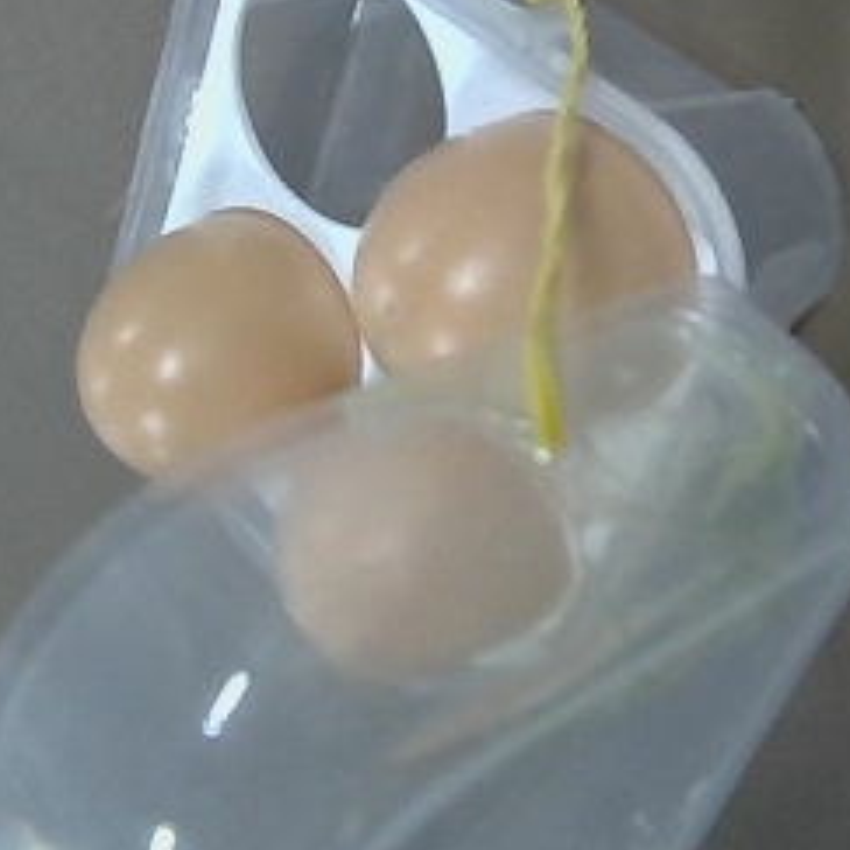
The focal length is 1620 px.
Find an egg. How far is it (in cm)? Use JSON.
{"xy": [222, 330], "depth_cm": 24.0}
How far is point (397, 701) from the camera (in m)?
0.13
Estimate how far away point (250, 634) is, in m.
0.12
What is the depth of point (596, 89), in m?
0.21
